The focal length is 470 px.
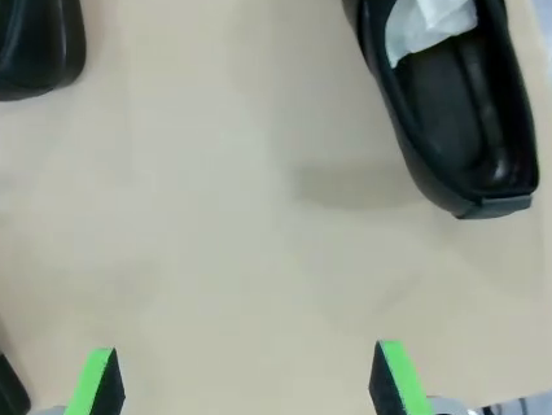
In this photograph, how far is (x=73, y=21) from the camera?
10.75 inches

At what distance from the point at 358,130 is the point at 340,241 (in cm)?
7.4

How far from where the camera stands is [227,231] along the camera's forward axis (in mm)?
318

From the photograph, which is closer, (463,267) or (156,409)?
(463,267)

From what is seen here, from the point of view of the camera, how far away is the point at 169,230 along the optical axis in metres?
0.325

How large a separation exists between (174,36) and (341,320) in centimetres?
22.4

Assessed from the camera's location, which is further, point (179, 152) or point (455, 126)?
point (179, 152)

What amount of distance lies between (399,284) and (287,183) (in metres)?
0.103

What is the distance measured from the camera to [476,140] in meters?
0.238

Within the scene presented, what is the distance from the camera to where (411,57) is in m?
0.234

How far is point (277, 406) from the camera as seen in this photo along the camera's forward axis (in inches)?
13.92

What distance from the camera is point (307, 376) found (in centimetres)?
34.1

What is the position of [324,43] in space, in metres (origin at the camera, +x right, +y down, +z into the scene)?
(0.031, -0.100, 0.274)

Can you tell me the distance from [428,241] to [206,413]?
229mm

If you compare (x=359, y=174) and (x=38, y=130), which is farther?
(x=38, y=130)

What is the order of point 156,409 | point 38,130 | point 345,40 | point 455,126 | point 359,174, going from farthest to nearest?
point 156,409
point 38,130
point 359,174
point 345,40
point 455,126

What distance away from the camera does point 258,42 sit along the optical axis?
0.920 feet

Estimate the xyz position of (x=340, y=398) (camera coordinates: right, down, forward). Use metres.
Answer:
(0.052, 0.148, 0.343)

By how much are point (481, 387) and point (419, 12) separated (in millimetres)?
277

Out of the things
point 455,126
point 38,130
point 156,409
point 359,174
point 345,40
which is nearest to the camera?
point 455,126

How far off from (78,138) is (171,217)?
0.090 meters

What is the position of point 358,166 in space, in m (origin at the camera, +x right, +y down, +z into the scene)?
(0.052, -0.026, 0.292)

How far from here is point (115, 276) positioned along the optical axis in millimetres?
344
